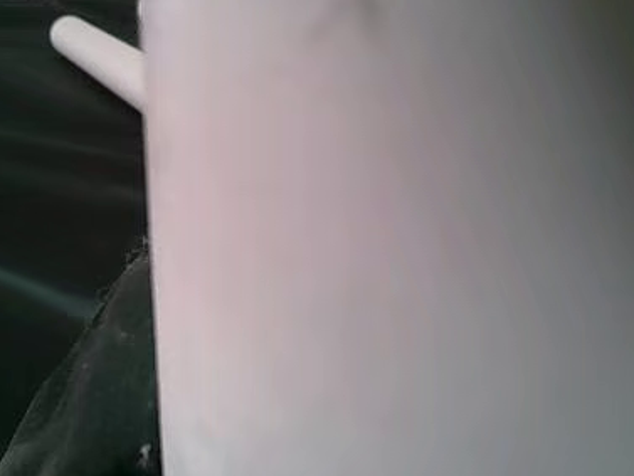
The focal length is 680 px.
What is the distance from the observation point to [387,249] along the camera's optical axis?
5.6 centimetres

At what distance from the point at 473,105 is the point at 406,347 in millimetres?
21

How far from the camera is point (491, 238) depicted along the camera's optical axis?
0.055 m

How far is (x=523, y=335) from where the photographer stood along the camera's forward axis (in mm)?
58

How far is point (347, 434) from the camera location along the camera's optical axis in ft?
0.204

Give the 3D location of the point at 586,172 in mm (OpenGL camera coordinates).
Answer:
(21, 5, -53)

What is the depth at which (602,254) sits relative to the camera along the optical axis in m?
0.056

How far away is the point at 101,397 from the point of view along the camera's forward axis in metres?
0.066

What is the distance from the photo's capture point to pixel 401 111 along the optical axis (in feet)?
0.170

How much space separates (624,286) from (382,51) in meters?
0.028

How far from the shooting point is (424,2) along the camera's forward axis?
49 millimetres

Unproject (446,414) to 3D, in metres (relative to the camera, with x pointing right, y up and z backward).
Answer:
(0.011, -0.015, -0.061)

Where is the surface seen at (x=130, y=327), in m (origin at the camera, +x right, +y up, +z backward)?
(-0.020, -0.009, -0.072)

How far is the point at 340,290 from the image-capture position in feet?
0.189
